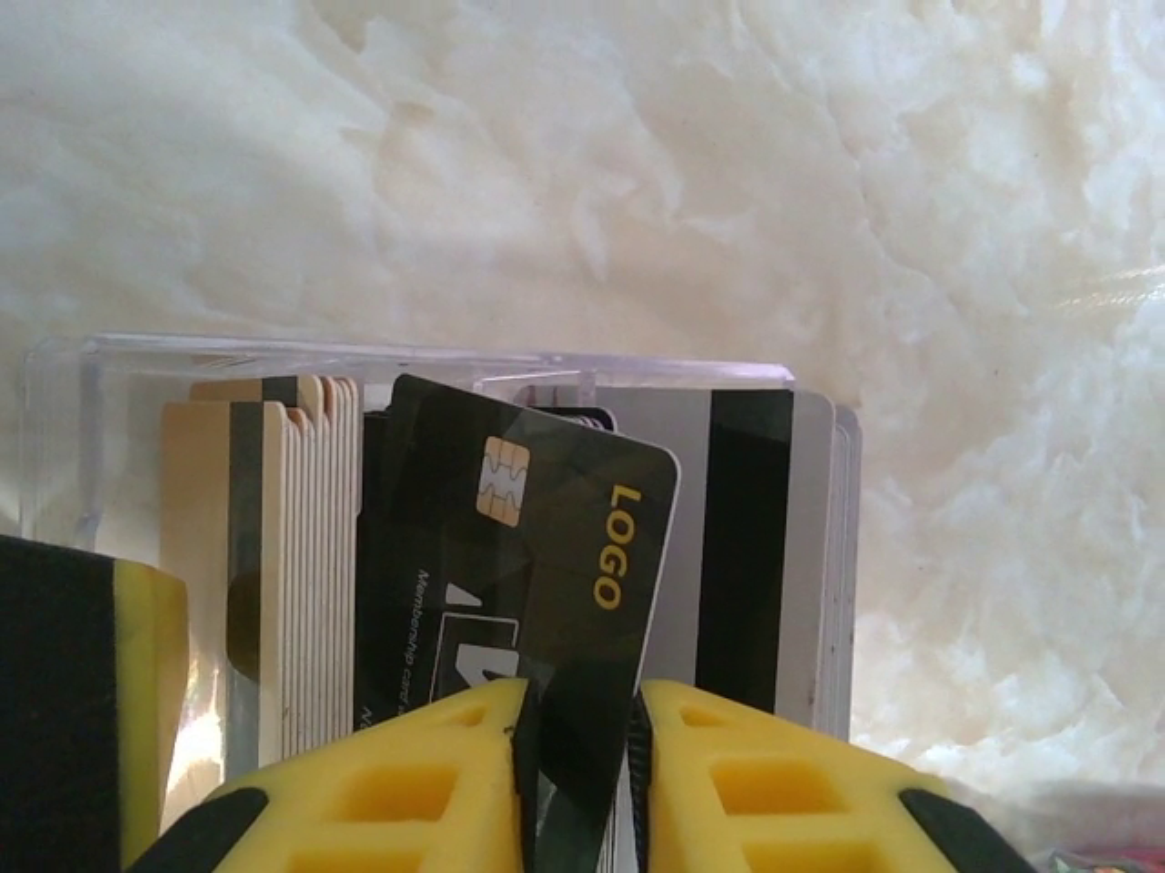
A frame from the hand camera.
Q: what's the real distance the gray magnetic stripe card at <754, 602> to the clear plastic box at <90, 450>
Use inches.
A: About 4.8 in.
